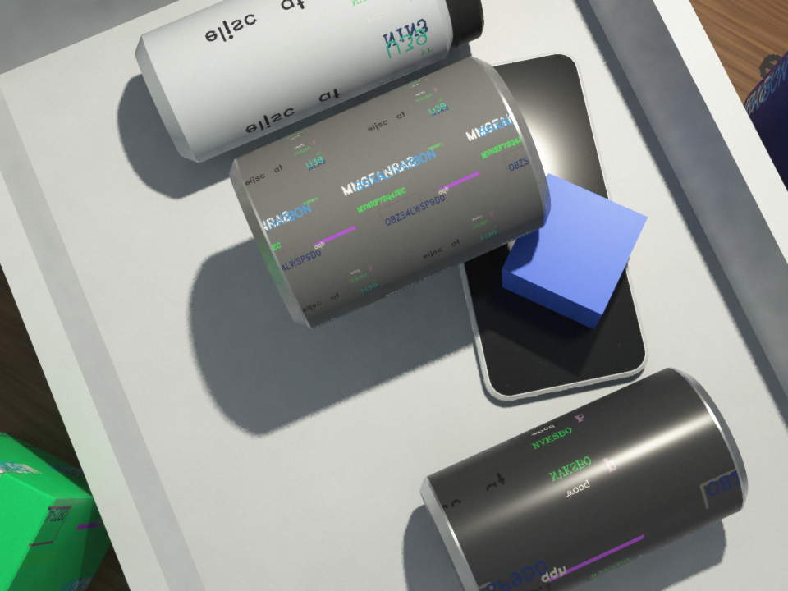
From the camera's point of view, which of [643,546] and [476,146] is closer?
[476,146]

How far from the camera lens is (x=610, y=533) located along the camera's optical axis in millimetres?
459

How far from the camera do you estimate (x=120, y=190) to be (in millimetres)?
545

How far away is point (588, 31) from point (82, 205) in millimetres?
252

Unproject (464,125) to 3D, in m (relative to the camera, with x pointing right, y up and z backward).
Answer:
(0.026, 0.063, -0.433)

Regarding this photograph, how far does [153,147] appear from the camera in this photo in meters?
0.55

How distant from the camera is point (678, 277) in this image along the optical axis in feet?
1.77

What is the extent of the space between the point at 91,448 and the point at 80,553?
0.05 meters

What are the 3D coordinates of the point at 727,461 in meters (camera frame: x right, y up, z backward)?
(0.131, -0.065, -0.461)

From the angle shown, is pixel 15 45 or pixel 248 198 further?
pixel 15 45

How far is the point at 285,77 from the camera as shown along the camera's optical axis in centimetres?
49.8

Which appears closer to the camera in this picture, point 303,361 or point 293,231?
point 293,231

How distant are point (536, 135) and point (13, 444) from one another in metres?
0.27

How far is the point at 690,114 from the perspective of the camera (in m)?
0.50

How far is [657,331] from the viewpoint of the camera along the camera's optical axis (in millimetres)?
534

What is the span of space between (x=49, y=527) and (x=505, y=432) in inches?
8.18

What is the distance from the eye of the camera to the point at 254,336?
53.4cm
